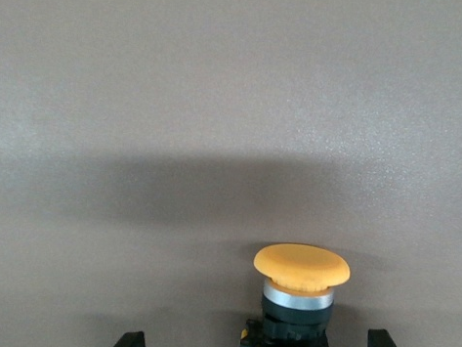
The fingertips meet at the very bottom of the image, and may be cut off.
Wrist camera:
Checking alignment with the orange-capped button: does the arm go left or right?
right
